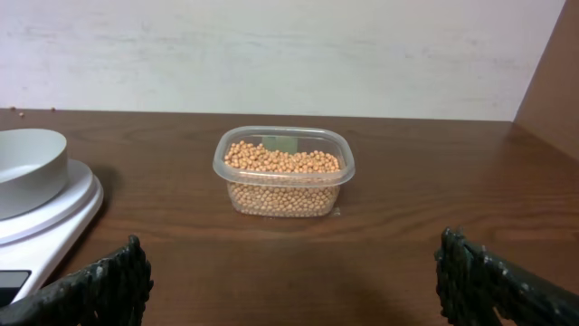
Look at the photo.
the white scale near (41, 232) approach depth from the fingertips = 154 mm
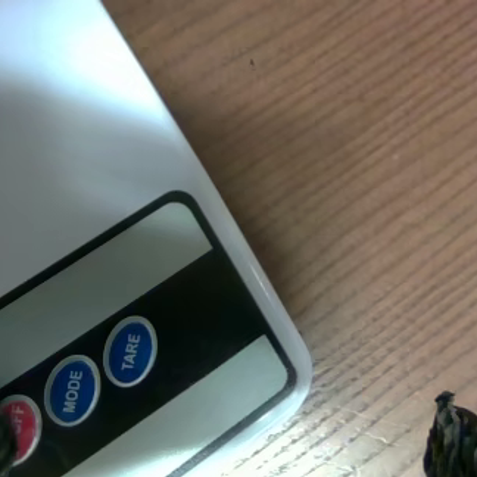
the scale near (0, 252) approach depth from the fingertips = 13 mm
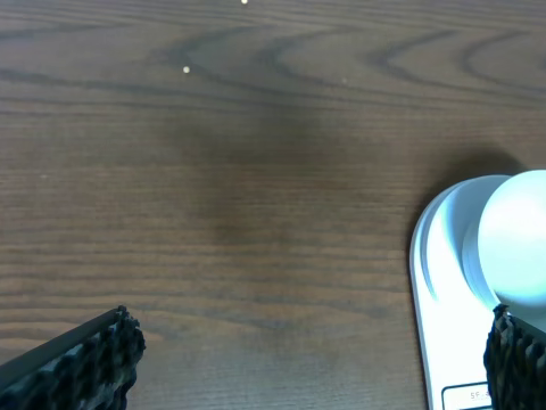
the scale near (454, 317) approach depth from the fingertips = 144 mm
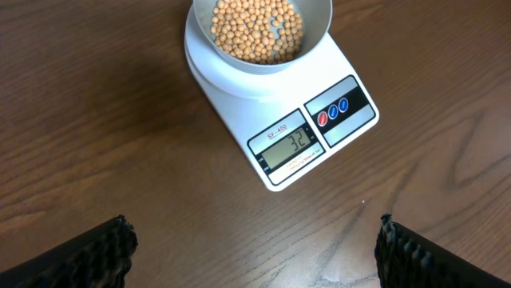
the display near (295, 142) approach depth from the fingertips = 174 mm
